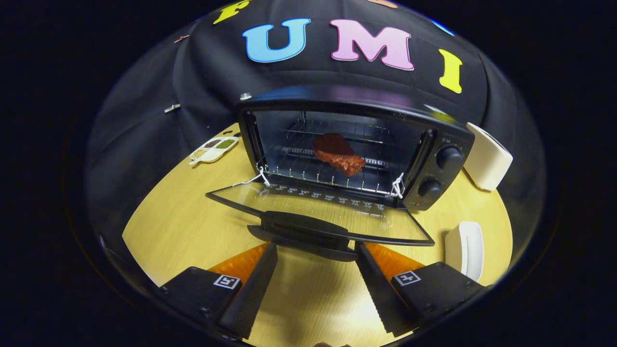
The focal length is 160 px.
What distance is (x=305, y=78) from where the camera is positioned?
1.765 feet

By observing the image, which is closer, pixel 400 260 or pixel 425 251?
pixel 400 260

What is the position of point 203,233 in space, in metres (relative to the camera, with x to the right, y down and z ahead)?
(-0.195, 0.108, 0.216)

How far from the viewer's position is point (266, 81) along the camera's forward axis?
0.55 metres

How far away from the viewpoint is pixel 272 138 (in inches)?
10.66

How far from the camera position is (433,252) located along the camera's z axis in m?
0.17

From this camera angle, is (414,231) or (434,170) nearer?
(434,170)

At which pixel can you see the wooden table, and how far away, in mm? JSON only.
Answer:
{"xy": [183, 226], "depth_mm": 223}

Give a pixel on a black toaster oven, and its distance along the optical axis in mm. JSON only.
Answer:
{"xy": [434, 140], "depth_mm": 143}

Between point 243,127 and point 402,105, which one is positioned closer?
point 402,105

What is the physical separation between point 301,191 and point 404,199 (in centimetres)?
17.6

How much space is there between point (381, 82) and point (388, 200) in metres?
0.60

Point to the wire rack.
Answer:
(308, 171)

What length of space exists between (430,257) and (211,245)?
1.160ft

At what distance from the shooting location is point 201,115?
622mm

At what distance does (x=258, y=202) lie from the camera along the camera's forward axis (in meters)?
0.27

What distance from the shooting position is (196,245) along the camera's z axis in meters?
0.19

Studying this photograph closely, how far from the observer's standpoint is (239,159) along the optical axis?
1.293 ft

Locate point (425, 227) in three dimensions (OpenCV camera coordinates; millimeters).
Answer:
(196, 95, 211)

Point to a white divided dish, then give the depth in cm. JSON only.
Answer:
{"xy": [214, 148], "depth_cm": 43.2}

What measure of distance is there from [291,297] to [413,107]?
31.9 centimetres
